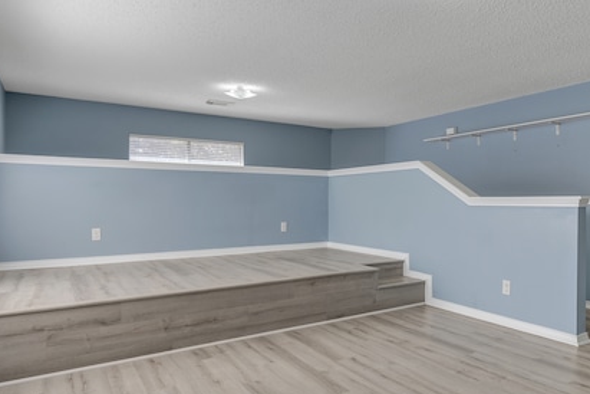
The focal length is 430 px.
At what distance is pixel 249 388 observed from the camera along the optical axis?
2.44 meters

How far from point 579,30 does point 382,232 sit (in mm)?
2612

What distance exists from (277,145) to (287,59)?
3443 millimetres

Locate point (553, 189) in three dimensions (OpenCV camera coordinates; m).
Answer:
(3.17, -0.10, 4.94)

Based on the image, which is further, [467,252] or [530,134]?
[530,134]

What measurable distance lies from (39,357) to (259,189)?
3.00 meters

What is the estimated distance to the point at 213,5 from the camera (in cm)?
315

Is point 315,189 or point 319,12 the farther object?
point 315,189

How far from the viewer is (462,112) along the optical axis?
6235 millimetres

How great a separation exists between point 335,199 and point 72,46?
3150 mm

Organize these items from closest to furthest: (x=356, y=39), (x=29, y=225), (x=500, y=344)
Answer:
(x=500, y=344)
(x=356, y=39)
(x=29, y=225)

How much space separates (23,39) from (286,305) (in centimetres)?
311

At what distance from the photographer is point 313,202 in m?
5.64

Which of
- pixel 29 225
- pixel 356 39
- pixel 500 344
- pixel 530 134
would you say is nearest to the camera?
pixel 500 344

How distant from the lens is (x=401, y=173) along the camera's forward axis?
447 cm

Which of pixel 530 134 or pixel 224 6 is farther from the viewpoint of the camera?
pixel 530 134

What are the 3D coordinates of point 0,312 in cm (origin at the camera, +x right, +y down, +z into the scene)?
(-166, 67, 270)

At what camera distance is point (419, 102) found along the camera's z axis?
587 centimetres

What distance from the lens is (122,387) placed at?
2.55m

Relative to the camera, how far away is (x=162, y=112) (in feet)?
22.3

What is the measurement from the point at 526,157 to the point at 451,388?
3994 millimetres

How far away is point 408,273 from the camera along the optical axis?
436 centimetres

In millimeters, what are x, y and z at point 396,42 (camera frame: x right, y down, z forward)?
(892, -1326, 3703)
